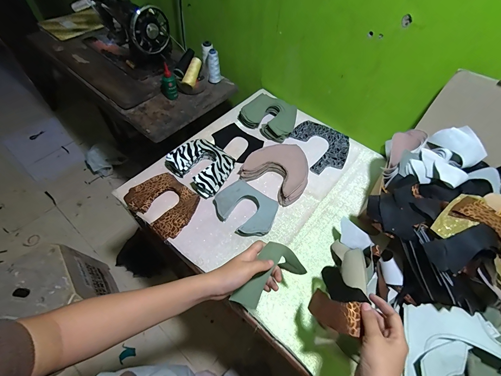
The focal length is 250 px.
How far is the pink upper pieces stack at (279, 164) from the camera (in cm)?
71.5
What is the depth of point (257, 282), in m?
0.389
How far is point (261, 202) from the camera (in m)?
0.624
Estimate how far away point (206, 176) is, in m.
0.674
